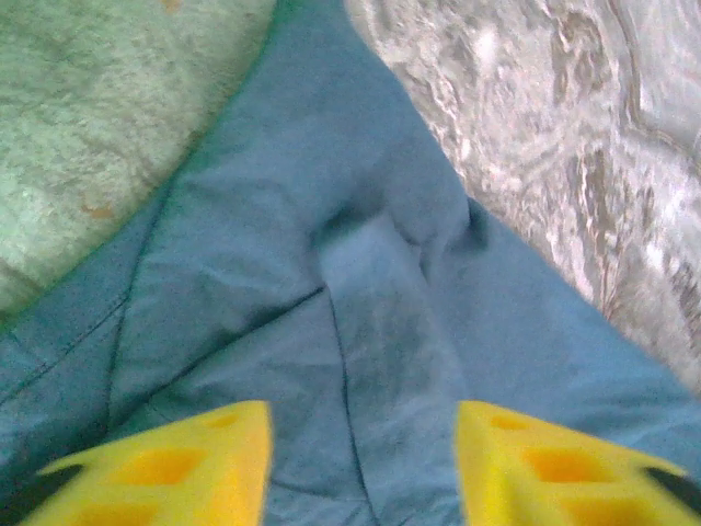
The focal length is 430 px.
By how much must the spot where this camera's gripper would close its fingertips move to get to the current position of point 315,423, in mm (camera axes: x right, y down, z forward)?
(-19, 36, 99)

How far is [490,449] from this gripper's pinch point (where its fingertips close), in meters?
0.030

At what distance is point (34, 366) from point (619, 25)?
0.320m

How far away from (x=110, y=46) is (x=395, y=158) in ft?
0.350

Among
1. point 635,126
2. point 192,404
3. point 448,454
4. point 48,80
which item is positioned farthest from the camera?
point 635,126

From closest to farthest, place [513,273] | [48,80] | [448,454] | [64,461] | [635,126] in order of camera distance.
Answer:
[64,461], [48,80], [448,454], [513,273], [635,126]

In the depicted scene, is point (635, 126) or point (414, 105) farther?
point (635, 126)

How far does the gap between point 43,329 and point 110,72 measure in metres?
0.085

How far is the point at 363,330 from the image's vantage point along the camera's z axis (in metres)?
0.187

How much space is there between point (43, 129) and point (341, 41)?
0.342ft

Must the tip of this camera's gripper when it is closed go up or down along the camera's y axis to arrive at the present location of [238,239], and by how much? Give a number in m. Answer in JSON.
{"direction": "up", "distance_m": 0.044}

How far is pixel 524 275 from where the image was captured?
24.1 cm

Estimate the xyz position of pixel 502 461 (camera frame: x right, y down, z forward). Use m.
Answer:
(0.023, 0.031, 0.067)

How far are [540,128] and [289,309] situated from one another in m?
0.163

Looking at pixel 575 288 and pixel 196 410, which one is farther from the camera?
pixel 575 288

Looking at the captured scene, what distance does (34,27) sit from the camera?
0.122m

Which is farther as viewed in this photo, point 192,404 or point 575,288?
point 575,288

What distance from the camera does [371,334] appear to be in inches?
7.41

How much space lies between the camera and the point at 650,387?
32.8 centimetres

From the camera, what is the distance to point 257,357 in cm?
16.9

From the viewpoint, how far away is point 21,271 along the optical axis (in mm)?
133

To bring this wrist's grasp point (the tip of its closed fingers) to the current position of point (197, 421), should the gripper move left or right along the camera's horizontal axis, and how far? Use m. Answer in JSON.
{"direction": "left", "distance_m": 0.031}

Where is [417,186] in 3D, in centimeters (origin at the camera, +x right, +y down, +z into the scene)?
(2.7, -3.3, 18.5)

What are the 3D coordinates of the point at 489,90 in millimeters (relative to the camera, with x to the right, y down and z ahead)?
(64, -83, 206)

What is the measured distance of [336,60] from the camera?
6.28 inches

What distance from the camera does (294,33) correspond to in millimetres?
156

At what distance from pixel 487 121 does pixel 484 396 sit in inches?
6.00
